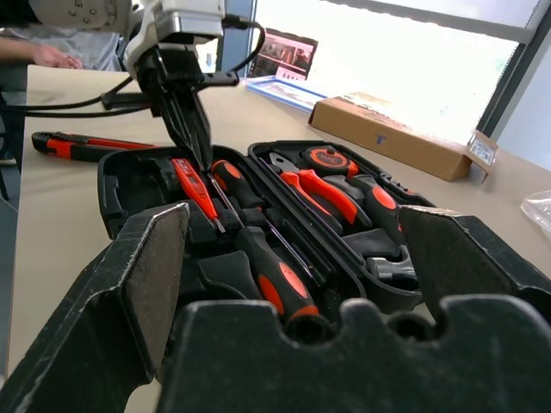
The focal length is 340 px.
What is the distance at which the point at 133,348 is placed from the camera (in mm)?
64

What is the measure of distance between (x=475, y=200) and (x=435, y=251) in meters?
0.44

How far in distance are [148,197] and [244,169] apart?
0.10 metres

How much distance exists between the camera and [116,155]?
0.976 feet

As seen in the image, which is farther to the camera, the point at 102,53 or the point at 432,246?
the point at 102,53

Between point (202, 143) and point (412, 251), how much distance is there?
0.25 meters

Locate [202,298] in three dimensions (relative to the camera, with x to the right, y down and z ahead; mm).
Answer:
(-42, 59, 211)

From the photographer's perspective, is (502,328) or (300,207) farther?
(300,207)

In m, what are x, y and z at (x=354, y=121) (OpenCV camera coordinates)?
(0.136, -0.134, 0.547)

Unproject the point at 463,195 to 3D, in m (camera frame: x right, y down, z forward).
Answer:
(0.262, -0.012, 0.454)

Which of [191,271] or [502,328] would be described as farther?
[191,271]

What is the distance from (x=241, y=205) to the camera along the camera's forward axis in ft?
0.97

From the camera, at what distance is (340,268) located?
0.24 m

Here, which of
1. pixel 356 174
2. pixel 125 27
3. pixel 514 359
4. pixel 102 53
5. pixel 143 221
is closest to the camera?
pixel 514 359

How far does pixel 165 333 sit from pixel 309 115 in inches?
23.86

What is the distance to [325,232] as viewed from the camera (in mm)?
267

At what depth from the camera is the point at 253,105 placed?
2.126 ft

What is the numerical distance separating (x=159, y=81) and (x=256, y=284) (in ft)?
0.60

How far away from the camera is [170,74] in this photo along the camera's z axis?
0.28 meters

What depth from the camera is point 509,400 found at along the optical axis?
0.134ft

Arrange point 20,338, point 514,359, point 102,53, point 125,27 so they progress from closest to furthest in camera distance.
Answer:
point 514,359, point 20,338, point 125,27, point 102,53

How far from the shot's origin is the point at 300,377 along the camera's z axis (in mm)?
43

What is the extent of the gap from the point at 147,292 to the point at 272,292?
15.4cm
